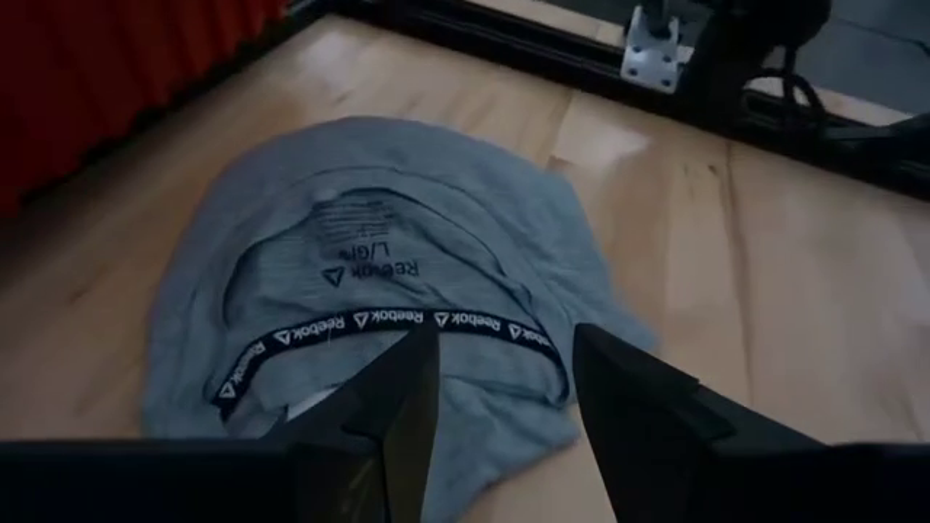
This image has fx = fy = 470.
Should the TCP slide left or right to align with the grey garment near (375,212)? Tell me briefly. To center on the grey garment near (375,212), the arm must translate left.
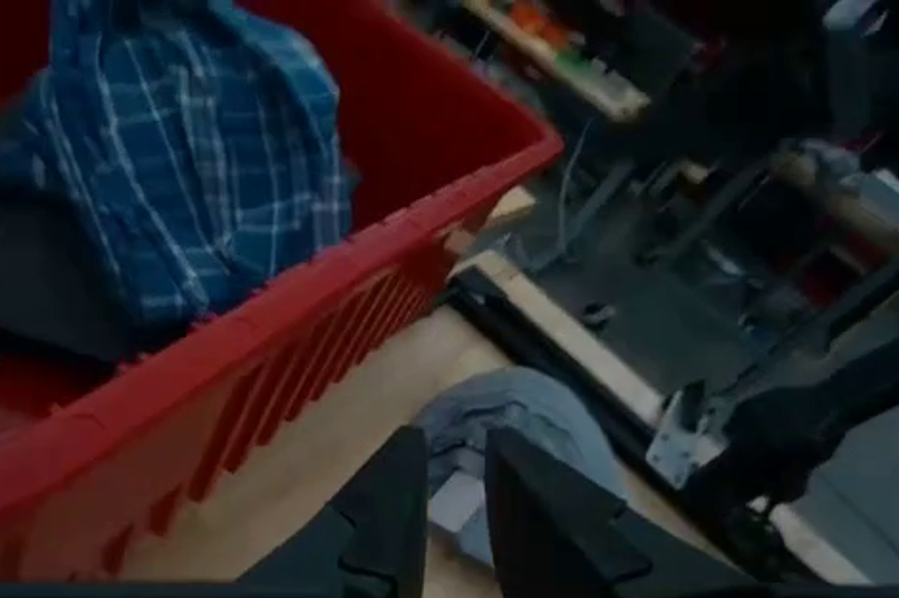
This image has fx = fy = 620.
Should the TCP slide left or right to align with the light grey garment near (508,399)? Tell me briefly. To center on the light grey garment near (508,399), the arm must translate right.
